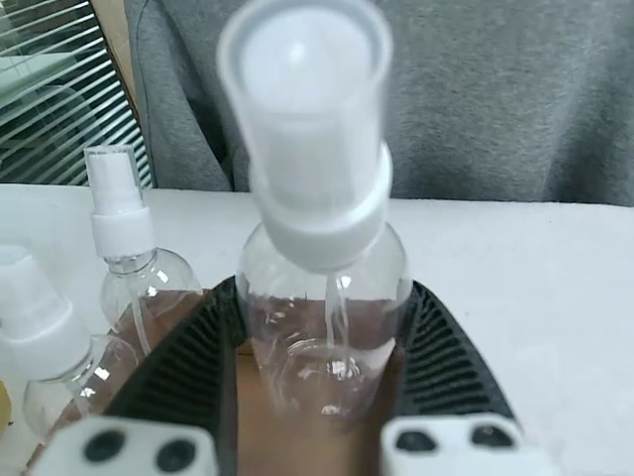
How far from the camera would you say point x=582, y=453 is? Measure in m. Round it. 0.22 m
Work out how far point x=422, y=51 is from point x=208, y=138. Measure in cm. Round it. 22 cm
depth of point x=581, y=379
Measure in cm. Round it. 25 cm
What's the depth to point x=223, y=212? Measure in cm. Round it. 42 cm
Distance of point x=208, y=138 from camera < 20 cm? no
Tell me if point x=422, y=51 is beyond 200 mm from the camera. yes
